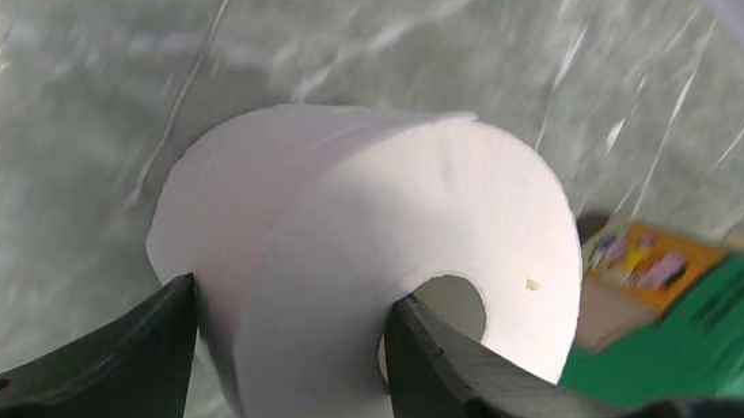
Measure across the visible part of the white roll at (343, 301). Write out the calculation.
Actual size ≈ 10.0 cm
Edges: (219, 375), (555, 178)
Size in pixels = sqrt((555 - 219)^2 + (375 - 178)^2) = 389 px
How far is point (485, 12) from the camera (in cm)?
23.8
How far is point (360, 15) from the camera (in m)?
0.214
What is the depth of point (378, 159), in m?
0.118
